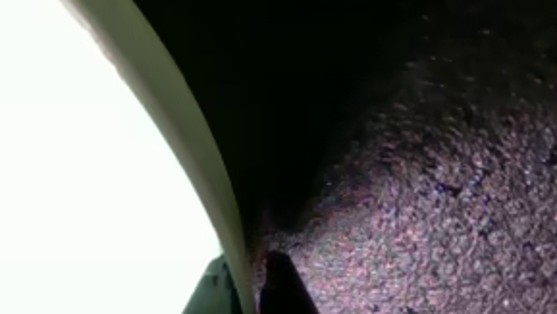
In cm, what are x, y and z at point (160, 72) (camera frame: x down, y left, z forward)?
(-1.1, 1.5, 8.1)

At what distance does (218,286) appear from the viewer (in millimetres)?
84

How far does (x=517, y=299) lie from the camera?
0.104 meters

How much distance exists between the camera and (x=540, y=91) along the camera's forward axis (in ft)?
0.257

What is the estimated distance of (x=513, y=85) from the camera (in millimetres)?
79

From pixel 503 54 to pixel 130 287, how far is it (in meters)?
0.078

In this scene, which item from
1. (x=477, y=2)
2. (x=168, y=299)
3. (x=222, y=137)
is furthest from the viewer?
(x=168, y=299)

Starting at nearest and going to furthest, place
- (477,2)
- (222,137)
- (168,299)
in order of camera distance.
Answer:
(477,2) < (222,137) < (168,299)

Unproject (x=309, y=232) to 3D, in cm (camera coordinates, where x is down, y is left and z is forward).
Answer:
(1.2, -0.5, 10.3)

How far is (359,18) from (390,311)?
0.057 m

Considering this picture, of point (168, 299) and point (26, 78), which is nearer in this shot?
point (26, 78)

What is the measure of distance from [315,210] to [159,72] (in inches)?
1.37

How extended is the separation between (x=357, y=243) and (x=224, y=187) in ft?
0.089

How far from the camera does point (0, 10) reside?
8.3 centimetres

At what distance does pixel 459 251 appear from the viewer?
100 mm

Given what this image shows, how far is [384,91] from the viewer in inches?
3.26

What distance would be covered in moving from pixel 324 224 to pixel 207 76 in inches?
1.24

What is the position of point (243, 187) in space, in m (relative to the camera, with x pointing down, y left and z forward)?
(0.005, 0.006, 0.099)

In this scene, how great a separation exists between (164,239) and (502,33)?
0.207 ft

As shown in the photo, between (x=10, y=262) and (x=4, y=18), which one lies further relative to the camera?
(x=10, y=262)

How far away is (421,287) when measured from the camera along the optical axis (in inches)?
4.22

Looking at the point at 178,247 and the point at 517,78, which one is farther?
the point at 178,247

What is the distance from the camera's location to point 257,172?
0.097 metres
